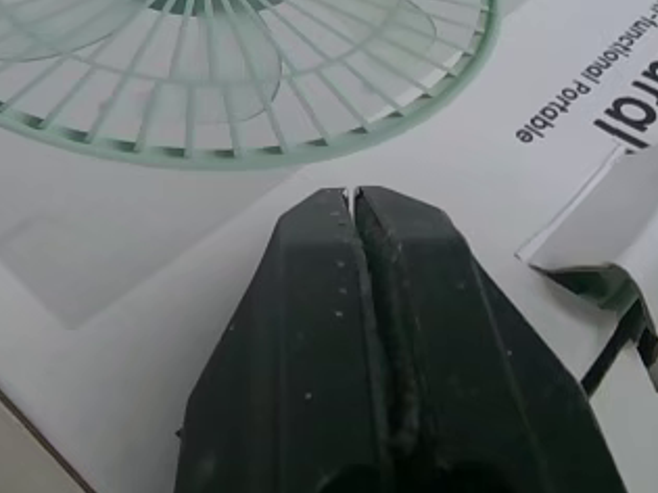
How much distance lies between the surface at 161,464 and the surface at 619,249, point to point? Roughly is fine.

6 centimeters

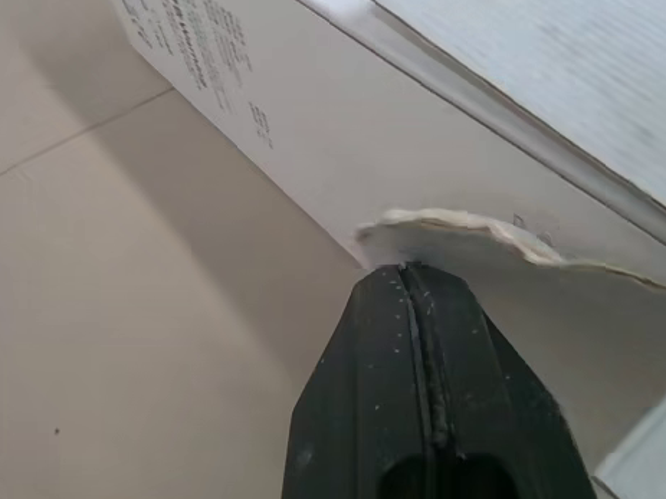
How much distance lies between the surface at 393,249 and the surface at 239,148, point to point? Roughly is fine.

12 centimeters

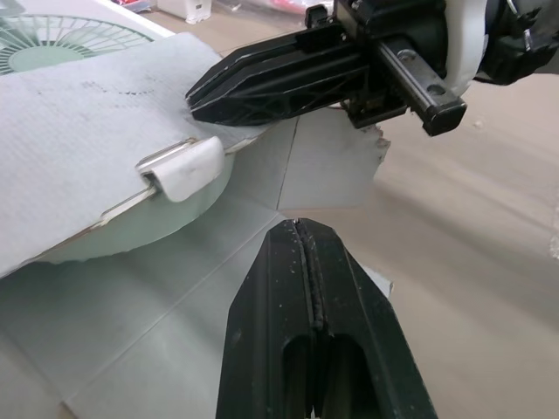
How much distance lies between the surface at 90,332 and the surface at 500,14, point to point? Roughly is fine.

23 centimeters

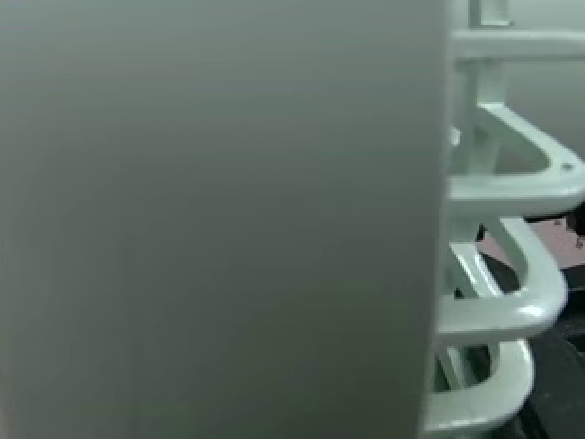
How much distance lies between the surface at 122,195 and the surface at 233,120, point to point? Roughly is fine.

1 centimeter

